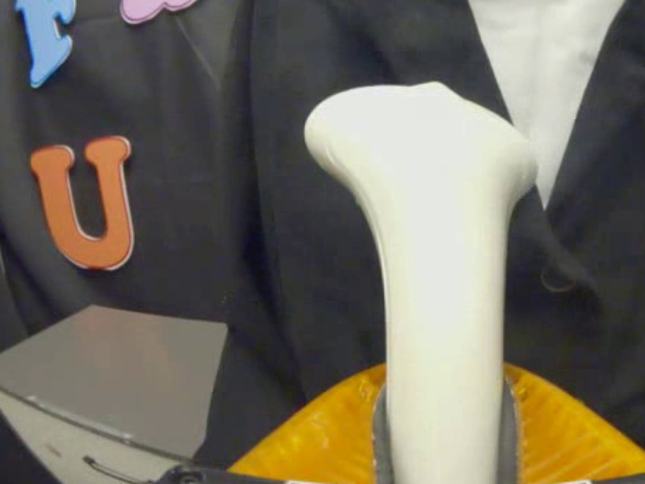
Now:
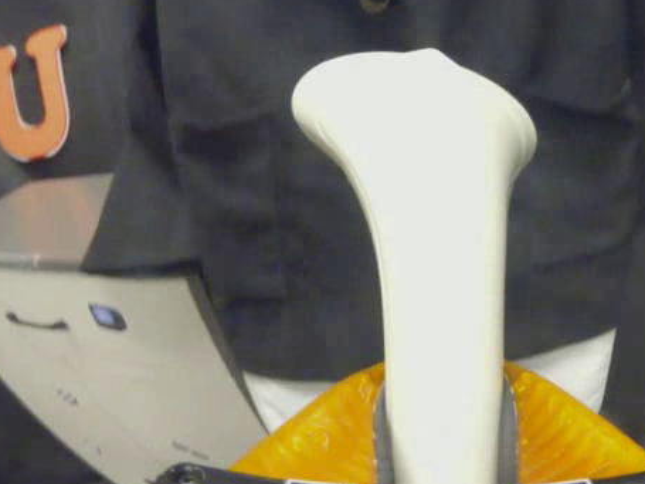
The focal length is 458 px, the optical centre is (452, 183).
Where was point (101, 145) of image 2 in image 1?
[177, 277]
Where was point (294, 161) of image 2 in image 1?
hidden
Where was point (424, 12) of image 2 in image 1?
[617, 277]
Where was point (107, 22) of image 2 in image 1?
[177, 140]
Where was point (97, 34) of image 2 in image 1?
[163, 149]
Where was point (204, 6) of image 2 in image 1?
[341, 251]
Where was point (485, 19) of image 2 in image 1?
out of view
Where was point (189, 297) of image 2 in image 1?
out of view
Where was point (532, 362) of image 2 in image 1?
out of view
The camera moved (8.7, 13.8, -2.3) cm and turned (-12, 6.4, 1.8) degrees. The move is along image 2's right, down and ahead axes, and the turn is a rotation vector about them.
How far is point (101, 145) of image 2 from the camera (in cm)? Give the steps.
Same point in image 1: (177, 277)
Lens distortion: too large to triangulate
Depth by eye ≈ 68.0 cm
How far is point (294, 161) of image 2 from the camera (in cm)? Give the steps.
Same point in image 1: hidden, so can't triangulate
Depth by eye ≈ 29.1 cm
